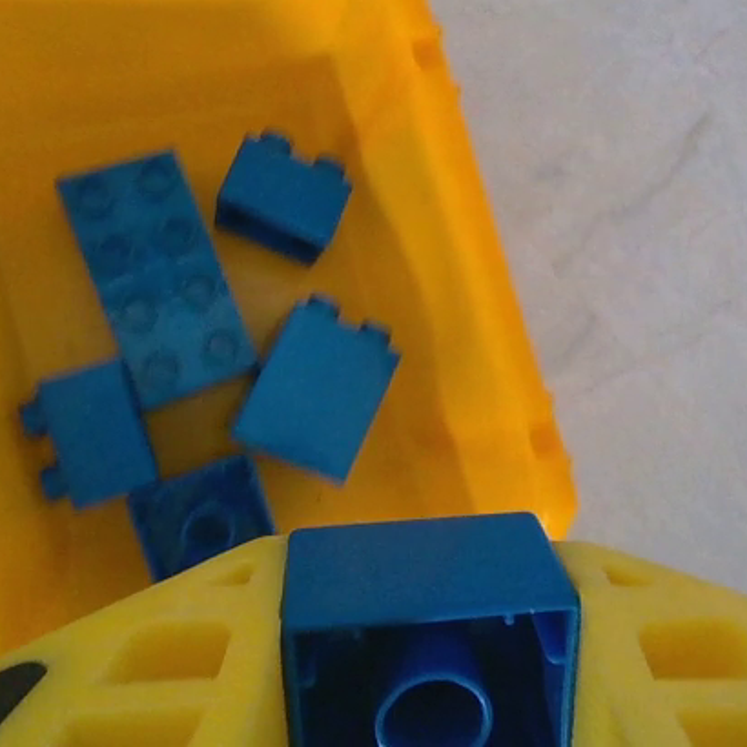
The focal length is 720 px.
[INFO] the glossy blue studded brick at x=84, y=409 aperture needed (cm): 2.0
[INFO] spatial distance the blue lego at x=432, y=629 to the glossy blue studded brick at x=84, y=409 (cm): 12.3
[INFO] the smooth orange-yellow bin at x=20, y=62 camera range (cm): 15.4
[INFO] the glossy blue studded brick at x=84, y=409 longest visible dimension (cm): 3.0
